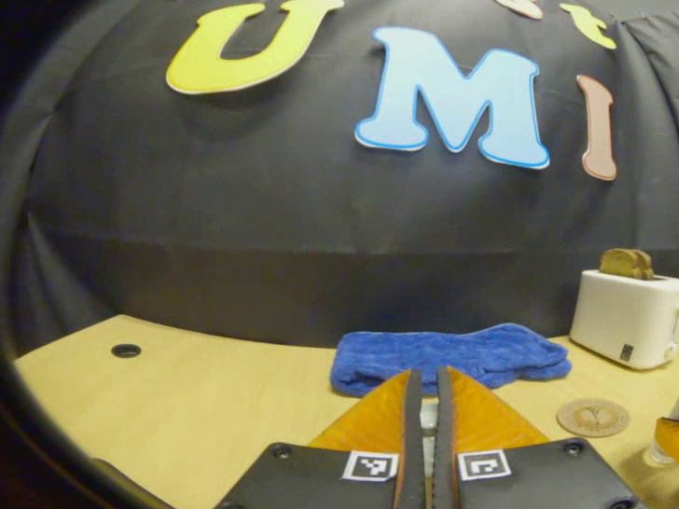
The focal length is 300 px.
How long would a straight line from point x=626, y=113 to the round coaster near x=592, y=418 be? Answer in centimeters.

about 84.5 cm

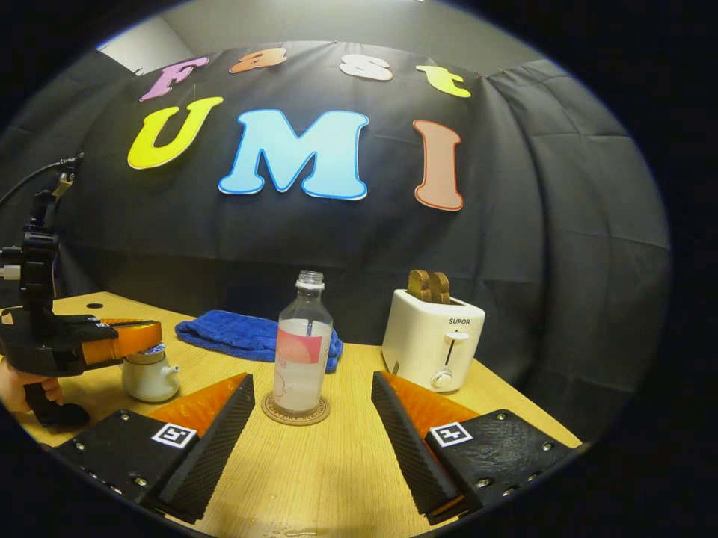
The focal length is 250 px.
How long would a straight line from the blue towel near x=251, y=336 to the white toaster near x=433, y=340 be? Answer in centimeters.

about 32.1 cm

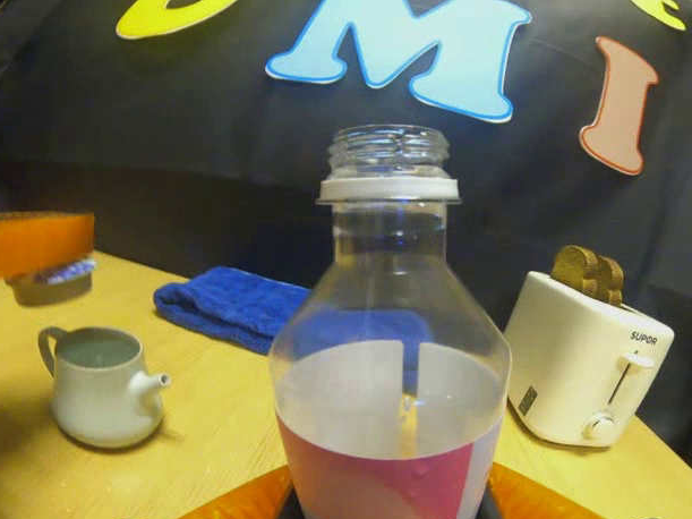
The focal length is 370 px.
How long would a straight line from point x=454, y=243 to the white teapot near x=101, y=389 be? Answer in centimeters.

about 44.6 cm

